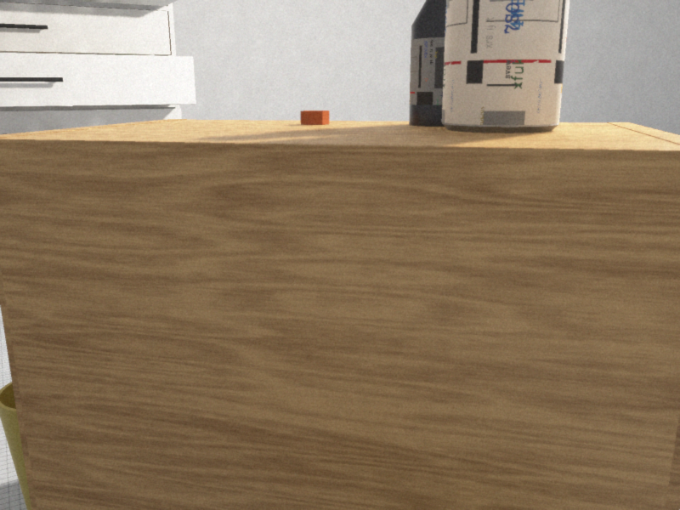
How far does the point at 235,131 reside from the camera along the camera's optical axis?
402mm

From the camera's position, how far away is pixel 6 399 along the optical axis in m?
0.501

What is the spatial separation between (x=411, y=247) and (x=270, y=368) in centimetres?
10.5

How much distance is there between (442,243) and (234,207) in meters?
0.109

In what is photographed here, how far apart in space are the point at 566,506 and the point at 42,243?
1.055ft

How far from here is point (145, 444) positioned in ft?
1.232

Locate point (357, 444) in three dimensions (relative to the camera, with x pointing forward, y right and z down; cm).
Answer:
(34.1, 1.0, 10.5)

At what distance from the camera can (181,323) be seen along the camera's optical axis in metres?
0.348

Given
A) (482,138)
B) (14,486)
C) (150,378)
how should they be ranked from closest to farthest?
(482,138) < (150,378) < (14,486)

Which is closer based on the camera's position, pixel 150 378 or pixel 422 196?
pixel 422 196

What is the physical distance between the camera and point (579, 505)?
12.58 inches

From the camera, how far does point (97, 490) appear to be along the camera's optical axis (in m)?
0.394

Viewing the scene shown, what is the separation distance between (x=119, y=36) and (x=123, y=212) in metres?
1.764

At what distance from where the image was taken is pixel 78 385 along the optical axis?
0.376 metres

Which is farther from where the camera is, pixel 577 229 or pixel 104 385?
pixel 104 385

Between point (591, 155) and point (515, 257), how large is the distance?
0.057m

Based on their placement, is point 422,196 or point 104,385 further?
point 104,385

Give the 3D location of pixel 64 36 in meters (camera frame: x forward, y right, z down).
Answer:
(1.815, -0.808, -0.639)

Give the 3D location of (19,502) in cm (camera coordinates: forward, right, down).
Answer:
(54.1, -27.9, 21.6)

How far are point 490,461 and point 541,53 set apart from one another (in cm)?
23.2

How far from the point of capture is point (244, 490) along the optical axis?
367 mm

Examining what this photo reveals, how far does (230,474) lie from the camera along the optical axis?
36.6cm

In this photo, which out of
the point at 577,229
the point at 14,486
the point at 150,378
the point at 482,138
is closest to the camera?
the point at 577,229
